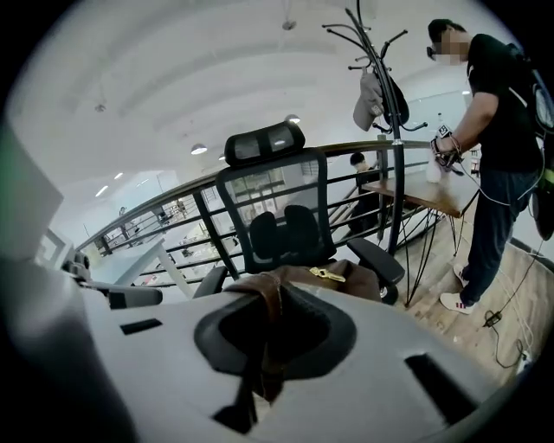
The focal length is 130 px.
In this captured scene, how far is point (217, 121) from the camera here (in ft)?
10.891

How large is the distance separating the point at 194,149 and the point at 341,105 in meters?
4.770

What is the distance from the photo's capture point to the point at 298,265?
628 millimetres

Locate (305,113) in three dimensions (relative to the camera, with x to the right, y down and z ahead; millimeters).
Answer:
(842, -3232, 3387)

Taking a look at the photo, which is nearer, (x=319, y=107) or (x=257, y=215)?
(x=257, y=215)

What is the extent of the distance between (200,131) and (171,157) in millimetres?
1586

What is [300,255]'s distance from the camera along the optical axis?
2.020 ft

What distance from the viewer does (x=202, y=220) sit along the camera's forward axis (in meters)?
0.798

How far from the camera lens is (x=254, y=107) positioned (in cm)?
317.7

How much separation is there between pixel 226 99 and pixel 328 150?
388.4 centimetres

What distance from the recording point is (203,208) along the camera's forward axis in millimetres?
775

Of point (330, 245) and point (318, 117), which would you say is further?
point (318, 117)

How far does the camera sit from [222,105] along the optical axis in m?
2.854

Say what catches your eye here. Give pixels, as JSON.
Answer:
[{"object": "bag", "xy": [351, 281]}, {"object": "gold clasp", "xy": [327, 274]}]

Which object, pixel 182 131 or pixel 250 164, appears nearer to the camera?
pixel 250 164

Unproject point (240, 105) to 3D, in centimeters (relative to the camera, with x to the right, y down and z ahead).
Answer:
(-109.8, -325.6, 303.8)

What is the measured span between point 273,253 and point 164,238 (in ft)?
2.370

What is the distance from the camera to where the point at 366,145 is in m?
0.736
